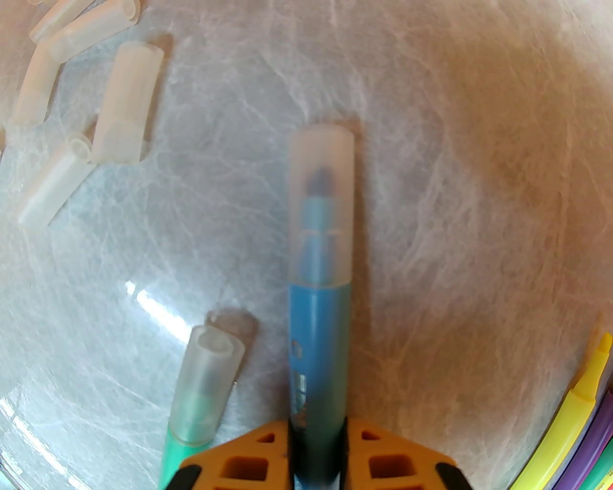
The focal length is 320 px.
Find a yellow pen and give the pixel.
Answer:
(577, 411)

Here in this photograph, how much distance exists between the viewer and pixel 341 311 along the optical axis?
7.6 centimetres

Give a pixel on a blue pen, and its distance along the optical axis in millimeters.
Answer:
(317, 343), 74 millimeters

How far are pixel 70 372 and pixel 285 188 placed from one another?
0.110 metres

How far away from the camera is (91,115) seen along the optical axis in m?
0.079

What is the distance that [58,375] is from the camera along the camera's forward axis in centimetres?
9.5

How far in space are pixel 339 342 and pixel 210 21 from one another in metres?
0.103

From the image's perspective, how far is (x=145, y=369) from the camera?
0.300 feet

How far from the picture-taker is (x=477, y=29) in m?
0.072

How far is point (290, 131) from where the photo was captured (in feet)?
0.261

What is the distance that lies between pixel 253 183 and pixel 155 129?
0.117 feet

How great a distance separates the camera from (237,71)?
7.7 centimetres

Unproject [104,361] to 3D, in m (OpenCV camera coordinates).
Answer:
(-0.072, 0.035, 0.092)

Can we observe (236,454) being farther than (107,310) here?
No

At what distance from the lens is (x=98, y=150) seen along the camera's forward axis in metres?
0.077

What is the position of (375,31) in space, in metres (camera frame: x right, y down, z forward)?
(0.020, -0.068, 0.074)

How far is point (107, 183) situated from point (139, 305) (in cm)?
4.0
